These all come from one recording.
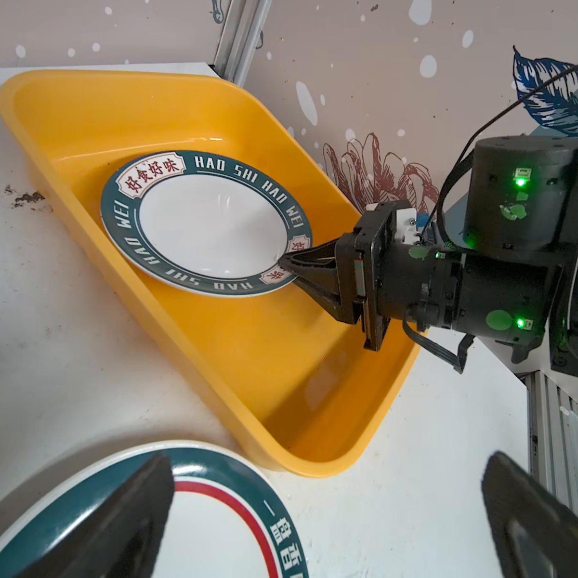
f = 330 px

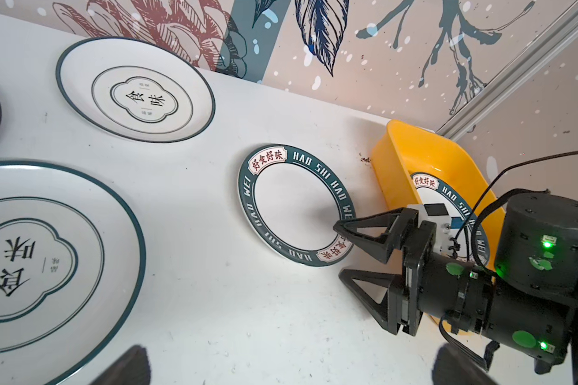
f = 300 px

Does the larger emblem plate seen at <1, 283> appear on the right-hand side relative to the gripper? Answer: No
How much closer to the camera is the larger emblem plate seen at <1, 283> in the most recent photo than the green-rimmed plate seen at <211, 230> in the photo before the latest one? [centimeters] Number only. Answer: 10
